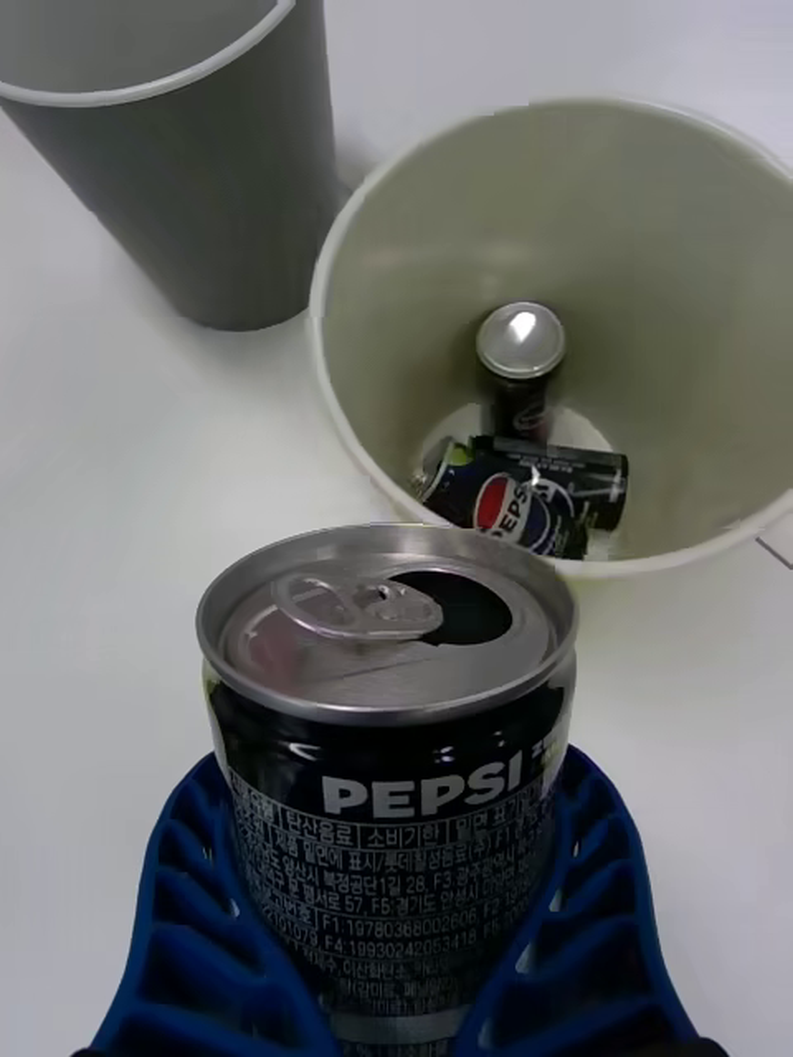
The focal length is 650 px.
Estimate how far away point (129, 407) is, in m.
0.503
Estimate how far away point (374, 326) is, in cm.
32.4
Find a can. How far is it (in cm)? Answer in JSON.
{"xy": [519, 354], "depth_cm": 37.0}
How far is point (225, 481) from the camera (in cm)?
48.1
